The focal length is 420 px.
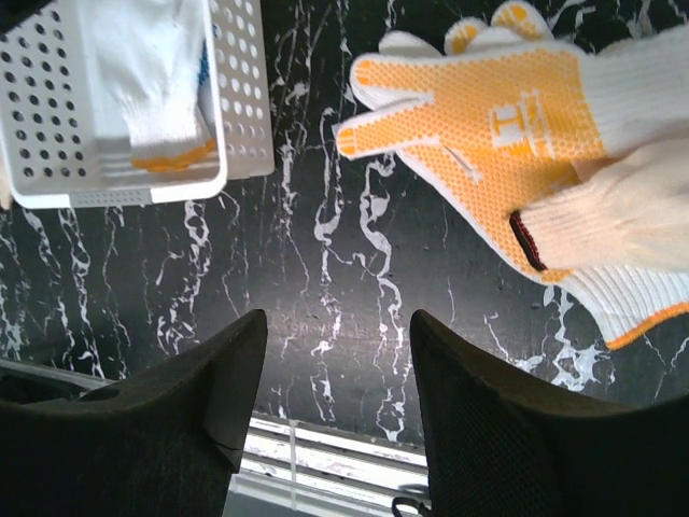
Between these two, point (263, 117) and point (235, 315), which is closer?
point (263, 117)

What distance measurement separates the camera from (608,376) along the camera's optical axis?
0.29 meters

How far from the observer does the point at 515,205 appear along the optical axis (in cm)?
28.5

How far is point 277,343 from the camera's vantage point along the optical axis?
38.1cm

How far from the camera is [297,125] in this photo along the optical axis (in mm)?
335

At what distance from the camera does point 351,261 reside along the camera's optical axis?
0.34 m

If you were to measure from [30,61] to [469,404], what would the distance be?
437mm

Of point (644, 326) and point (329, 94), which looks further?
point (329, 94)

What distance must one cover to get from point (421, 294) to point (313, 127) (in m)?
0.15

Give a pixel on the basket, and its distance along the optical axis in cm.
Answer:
[242,119], 29.4 cm

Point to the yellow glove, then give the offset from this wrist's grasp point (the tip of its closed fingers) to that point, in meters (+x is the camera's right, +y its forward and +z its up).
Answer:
[484, 119], offset (0.091, 0.116, 0.110)

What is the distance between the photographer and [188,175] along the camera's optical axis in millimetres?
354

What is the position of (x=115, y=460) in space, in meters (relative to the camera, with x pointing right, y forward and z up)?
(-0.029, 0.053, -0.025)

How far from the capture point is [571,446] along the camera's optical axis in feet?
0.15

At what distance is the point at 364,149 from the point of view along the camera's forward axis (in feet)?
1.03

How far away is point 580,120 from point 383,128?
0.408 feet

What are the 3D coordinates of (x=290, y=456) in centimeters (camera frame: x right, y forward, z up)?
(-5.3, 40.2, -18.4)

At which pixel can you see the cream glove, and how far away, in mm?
(614, 221), 229 mm

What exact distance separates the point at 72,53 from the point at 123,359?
0.996ft
